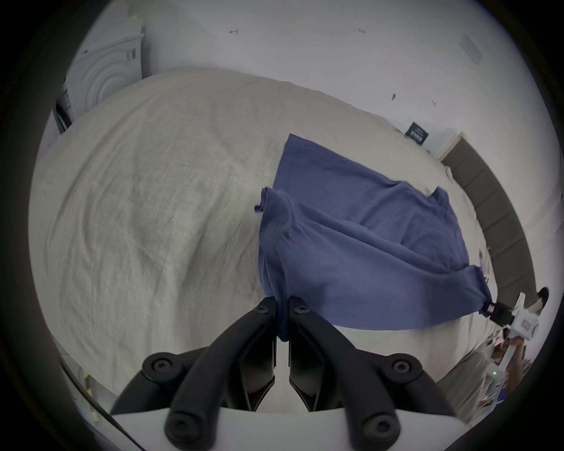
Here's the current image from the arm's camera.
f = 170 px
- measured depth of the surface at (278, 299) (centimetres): 11.1
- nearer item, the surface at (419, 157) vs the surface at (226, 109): surface at (226, 109)
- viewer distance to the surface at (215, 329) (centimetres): 12.7
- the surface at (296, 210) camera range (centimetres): 19.2
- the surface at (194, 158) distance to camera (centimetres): 21.9
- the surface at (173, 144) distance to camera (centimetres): 22.3
